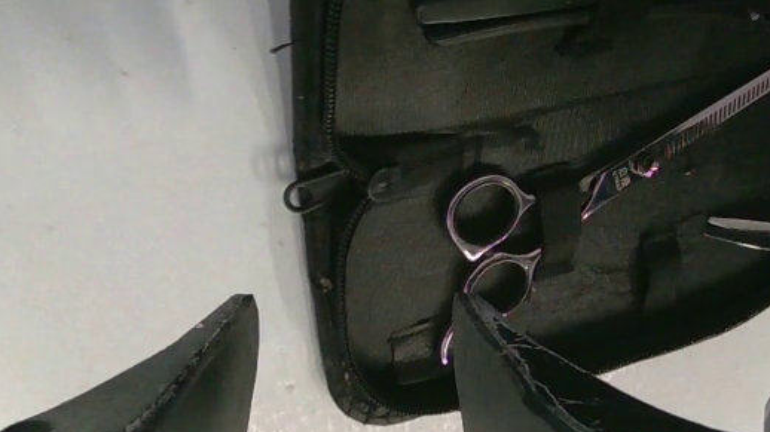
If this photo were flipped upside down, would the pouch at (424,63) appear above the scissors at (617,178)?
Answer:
No
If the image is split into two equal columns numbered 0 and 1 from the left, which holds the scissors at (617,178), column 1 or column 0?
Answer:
Column 1
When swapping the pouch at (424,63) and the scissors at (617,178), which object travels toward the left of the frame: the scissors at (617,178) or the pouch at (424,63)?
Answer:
The scissors
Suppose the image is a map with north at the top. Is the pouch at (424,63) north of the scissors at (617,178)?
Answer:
Yes
